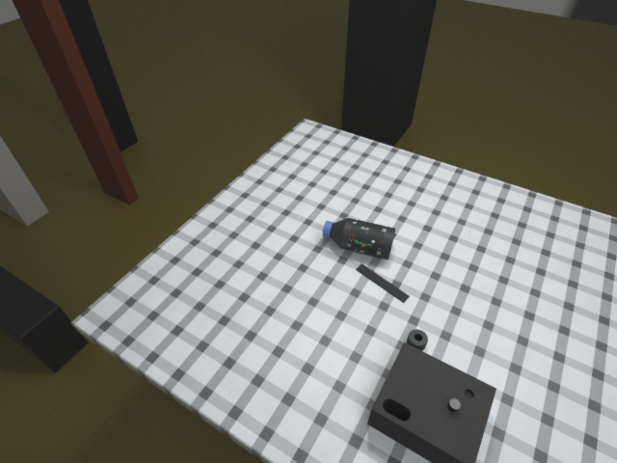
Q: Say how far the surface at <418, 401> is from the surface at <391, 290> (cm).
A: 20.5 cm.
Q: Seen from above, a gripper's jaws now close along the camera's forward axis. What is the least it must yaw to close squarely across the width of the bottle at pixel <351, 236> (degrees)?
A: 18°.
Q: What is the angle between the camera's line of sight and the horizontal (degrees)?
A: 46°.
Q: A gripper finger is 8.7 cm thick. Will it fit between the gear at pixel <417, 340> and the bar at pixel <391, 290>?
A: No.
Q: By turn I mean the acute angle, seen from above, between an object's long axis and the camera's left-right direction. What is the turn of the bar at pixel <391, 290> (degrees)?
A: 43°.
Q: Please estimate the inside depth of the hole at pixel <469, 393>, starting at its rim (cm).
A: 0.6 cm.
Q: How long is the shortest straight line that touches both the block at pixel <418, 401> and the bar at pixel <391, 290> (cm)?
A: 9.9 cm.
